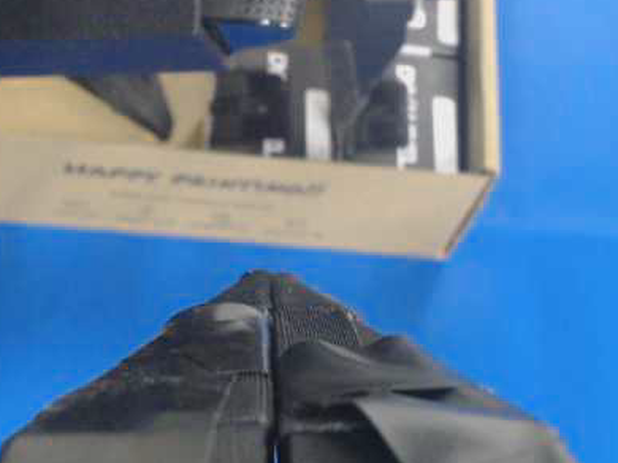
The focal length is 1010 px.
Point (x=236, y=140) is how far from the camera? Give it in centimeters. 43.1
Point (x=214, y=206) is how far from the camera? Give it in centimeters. 40.2
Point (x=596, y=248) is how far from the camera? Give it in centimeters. 45.5
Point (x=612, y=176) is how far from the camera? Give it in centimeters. 47.4
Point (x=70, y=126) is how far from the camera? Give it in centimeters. 43.8
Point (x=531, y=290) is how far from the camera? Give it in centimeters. 43.9
